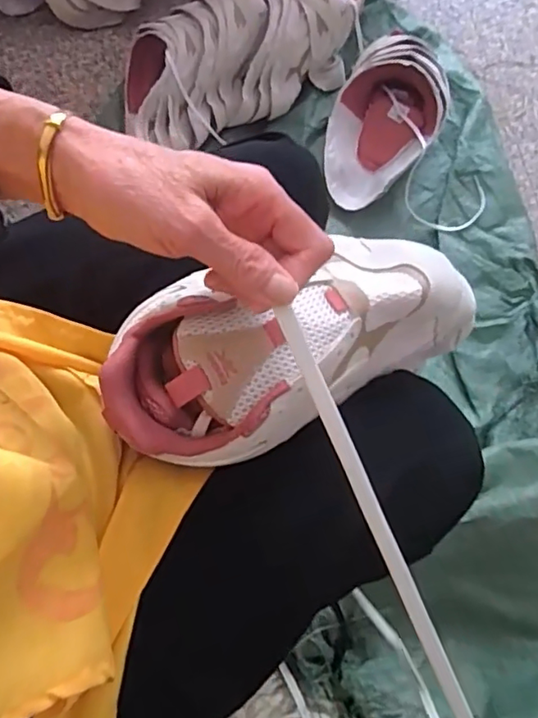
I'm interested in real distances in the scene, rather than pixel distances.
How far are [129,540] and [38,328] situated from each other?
0.488ft

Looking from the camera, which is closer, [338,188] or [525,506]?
[525,506]

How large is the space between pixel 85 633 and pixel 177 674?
0.11m

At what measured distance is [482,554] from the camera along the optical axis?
0.72 meters

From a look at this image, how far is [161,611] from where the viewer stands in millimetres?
373

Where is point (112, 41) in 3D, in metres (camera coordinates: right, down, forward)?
(-0.282, -0.575, 0.931)

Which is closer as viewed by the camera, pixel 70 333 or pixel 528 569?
pixel 70 333

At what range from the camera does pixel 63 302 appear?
370 millimetres

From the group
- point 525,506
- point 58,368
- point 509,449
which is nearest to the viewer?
point 58,368

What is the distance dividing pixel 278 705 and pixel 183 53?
849 mm

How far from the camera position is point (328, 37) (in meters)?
0.83

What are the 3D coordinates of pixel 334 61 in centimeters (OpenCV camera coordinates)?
(10.9, -50.9, 90.7)

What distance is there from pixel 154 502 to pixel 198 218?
206mm

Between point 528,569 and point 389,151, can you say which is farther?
point 389,151

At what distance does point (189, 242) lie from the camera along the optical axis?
0.794ft

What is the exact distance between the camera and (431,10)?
1011mm

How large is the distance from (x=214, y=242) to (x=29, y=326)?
19.0 centimetres

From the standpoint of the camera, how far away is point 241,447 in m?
0.34

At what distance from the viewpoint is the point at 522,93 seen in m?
1.00

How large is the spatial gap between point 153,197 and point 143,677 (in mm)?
286

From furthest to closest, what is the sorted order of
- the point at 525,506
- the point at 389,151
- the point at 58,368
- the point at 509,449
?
the point at 389,151 > the point at 509,449 > the point at 525,506 > the point at 58,368

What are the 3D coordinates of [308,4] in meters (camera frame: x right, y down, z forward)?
(0.059, -0.545, 0.802)

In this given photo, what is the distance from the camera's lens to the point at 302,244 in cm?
27.1
